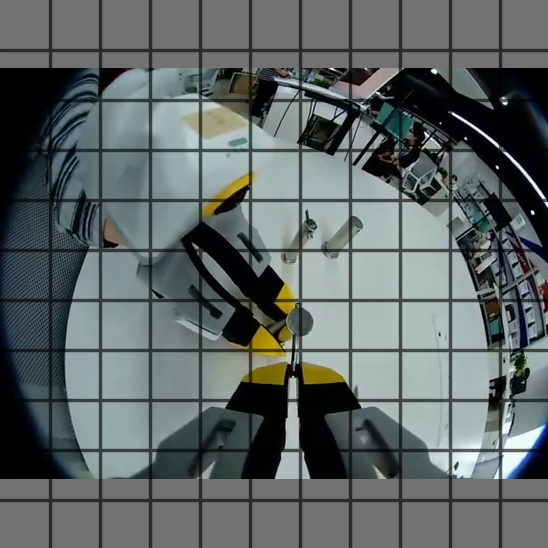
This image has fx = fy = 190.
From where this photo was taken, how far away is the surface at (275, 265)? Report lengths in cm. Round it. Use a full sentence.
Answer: From the viewpoint of this photo, the surface at (275, 265) is 21 centimetres away.
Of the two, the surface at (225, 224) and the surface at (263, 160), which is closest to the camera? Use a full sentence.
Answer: Between the surface at (225, 224) and the surface at (263, 160), the one more in the foreground is the surface at (263, 160).
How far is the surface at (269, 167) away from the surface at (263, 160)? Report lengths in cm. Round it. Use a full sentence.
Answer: Taking depth into account, the surface at (269, 167) and the surface at (263, 160) are 29 centimetres apart.
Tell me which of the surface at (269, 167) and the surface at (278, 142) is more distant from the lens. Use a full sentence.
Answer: Of the surface at (269, 167) and the surface at (278, 142), the camera is farther from the surface at (278, 142).
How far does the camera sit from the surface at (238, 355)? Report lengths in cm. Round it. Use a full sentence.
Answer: The surface at (238, 355) has a depth from the camera of 16 centimetres.
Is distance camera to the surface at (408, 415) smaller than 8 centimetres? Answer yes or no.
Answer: no
